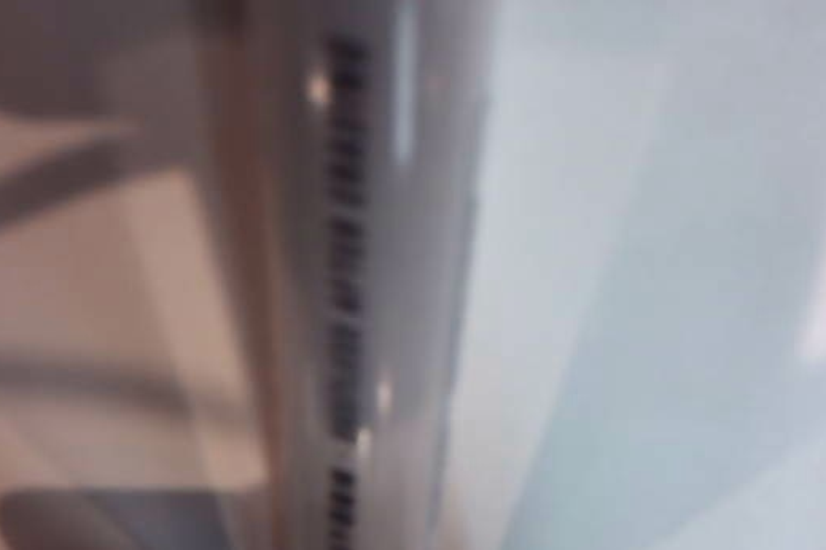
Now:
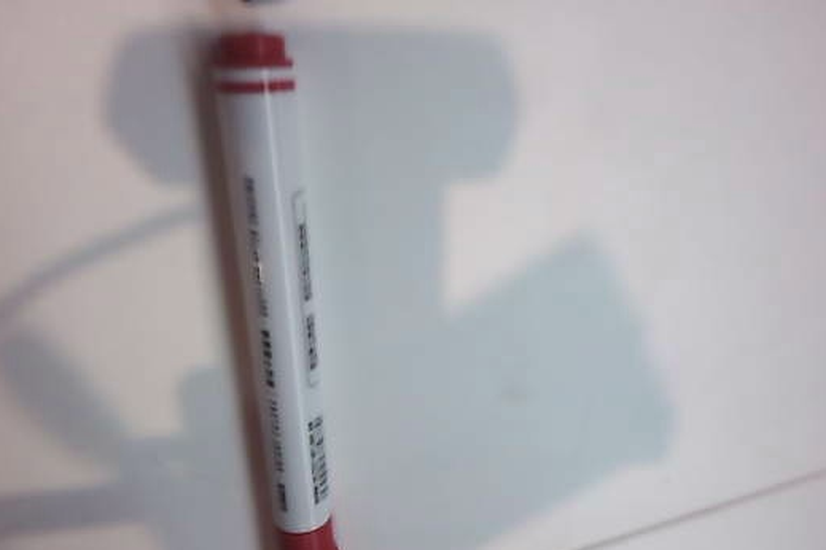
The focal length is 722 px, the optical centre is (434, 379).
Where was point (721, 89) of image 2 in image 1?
out of view
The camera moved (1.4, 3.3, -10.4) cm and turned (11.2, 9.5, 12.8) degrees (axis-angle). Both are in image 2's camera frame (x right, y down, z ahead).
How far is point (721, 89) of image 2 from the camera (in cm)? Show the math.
In image 1: out of view, so can't triangulate
Estimated depth ≈ 17.2 cm
